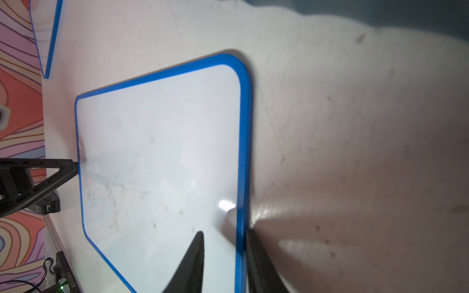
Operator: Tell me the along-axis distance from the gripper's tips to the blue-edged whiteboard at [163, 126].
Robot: 0.067 metres.
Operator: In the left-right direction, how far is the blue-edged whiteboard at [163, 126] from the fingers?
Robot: Left by 0.054 metres.
